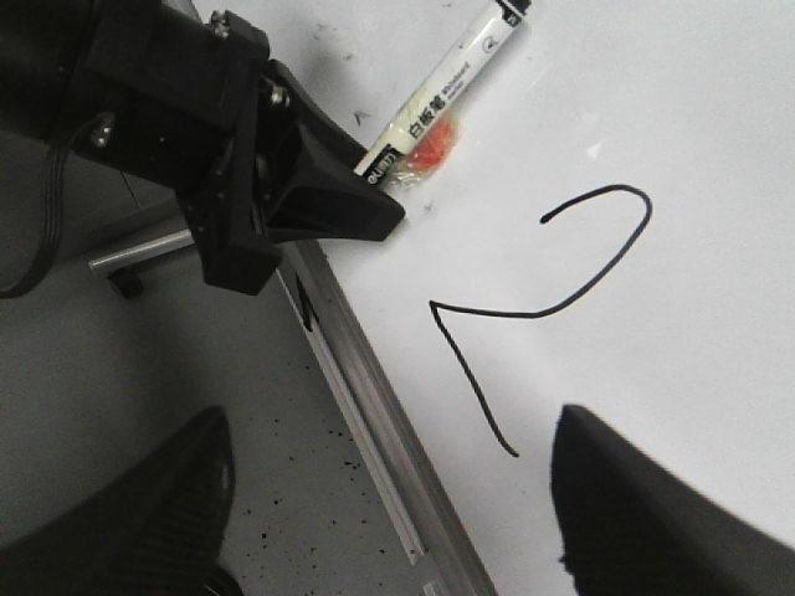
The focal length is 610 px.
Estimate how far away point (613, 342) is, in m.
0.228
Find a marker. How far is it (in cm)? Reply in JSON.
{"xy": [445, 81], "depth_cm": 25.2}
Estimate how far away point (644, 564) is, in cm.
8.0
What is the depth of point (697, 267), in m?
0.212
